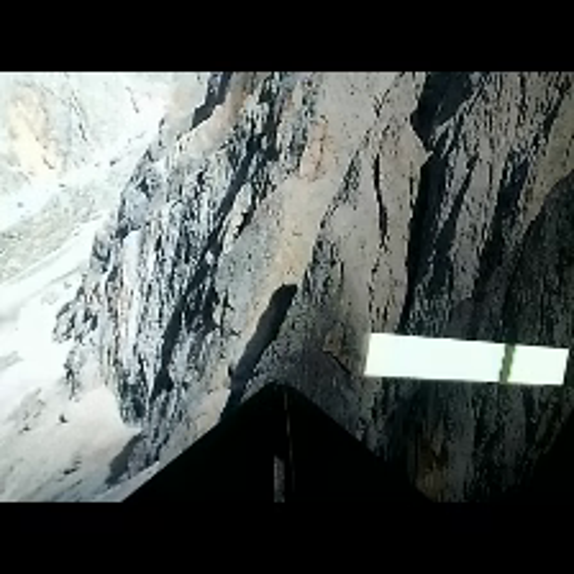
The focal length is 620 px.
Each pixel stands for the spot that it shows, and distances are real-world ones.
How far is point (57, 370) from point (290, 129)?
27.9cm

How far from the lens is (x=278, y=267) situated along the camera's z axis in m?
0.549

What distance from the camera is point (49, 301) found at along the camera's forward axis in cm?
47.5

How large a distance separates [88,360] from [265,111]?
253 mm

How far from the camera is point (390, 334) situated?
1.978 feet

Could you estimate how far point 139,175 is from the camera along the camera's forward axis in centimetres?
48.7

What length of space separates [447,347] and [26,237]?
16.29 inches

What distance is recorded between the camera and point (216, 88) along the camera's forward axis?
1.646 feet

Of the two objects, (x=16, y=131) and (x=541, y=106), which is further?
(x=541, y=106)

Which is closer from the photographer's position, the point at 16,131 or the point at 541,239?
the point at 16,131

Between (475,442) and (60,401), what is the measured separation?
0.434 meters

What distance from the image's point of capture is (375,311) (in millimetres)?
593

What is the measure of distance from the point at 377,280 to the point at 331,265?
0.173ft

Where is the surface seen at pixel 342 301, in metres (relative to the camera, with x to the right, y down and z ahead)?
(0.070, 0.005, 0.578)

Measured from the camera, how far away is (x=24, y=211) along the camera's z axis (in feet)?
1.502

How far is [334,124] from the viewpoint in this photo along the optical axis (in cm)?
54.7

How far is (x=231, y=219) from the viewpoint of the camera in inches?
20.61

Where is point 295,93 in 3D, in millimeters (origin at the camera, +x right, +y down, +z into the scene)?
(24, -174, 529)

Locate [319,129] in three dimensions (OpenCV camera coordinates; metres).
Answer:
(0.045, -0.147, 0.542)

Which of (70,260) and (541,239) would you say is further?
(541,239)

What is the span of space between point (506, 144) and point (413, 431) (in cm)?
30.7
